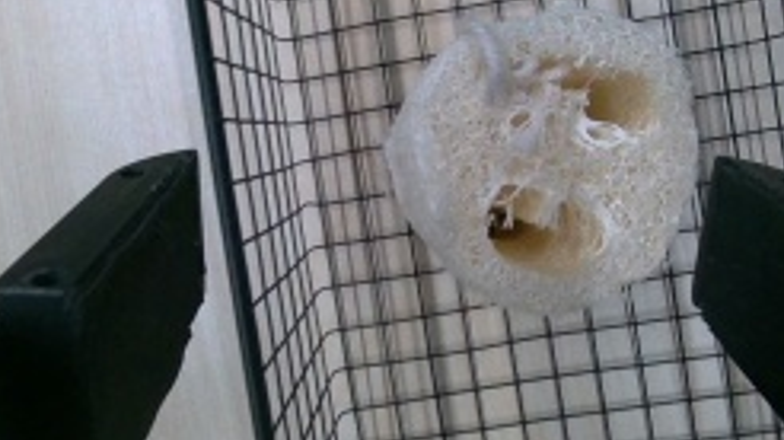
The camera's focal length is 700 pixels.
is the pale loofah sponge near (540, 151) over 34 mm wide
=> yep
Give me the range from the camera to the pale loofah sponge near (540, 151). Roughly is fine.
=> The pale loofah sponge near (540, 151) sits about 13 cm away.
